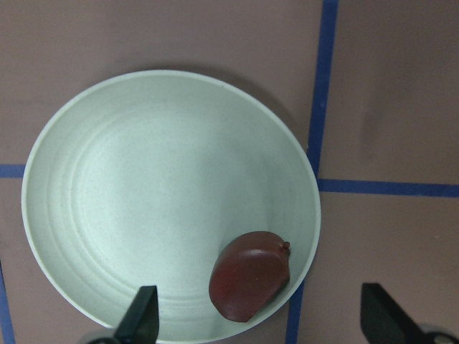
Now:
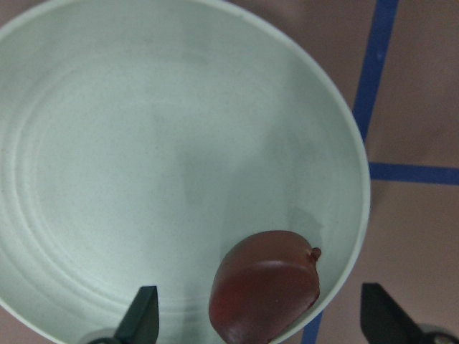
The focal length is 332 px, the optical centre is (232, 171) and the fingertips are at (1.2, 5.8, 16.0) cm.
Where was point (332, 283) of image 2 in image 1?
[301, 268]
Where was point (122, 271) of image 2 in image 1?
[145, 267]
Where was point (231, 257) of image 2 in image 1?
[224, 251]
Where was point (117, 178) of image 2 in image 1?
[142, 194]
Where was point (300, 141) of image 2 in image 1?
[271, 165]
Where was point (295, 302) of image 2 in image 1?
[271, 280]
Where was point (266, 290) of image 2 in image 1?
[250, 271]
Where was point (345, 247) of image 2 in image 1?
[307, 241]
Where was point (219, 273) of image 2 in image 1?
[216, 263]
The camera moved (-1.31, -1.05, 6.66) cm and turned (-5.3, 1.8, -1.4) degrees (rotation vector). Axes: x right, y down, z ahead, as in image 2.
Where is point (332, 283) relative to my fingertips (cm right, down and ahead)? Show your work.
Match in image 1: (301, 268)
Lens distortion: small
Corrected for the turn = (301, 268) rotated by (5.3, -1.8, 1.4) degrees = (287, 236)
Shift in y = 236 - 283 = -47 px
Pixels from centre = 236 - 171 = 65 px
Depth = (focal length · move down - pixels from centre · move ahead) / shift = (332 · (-1.05) - 65 · 6.66) / (-47) = (-348.6 - 432.9) / (-47) = -781.5 / (-47) = 16.6 cm
Right of the camera = (x - centre x) · depth / focal length = (332 - 232) · 16.6 / 332 = 5.0 cm
Down from the camera = (y - centre y) · depth / focal length = (283 - 171) · 16.6 / 332 = 5.6 cm
From the fingertips = (right, down, depth) - fingertips = (5.0, 5.6, 16.6) - (1.2, 5.8, 16.0) = (3.8, -0.2, 0.6) cm
Between the fingers? maybe
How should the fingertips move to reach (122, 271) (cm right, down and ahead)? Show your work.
Match in image 1: (145, 267)
Lens distortion: small
Corrected for the turn = (145, 267) rotated by (5.3, -1.8, 1.4) degrees = (134, 233)
Shift in y = 233 - 271 = -38 px
Pixels from centre = 233 - 171 = 62 px
Depth = (focal length · move down - pixels from centre · move ahead) / shift = (332 · (-1.05) - 62 · 6.66) / (-38) = (-348.6 - 412.92) / (-38) = -761.52 / (-38) = 20.0 cm
Right of the camera = (x - centre x) · depth / focal length = (122 - 232) · 20.0 / 332 = -6.6 cm
Down from the camera = (y - centre y) · depth / focal length = (271 - 171) · 20.0 / 332 = 6.0 cm
From the fingertips = (right, down, depth) - fingertips = (-6.6, 6.0, 20.0) - (1.2, 5.8, 16.0) = (-7.8, 0.2, 4.0) cm
Between the fingers? no
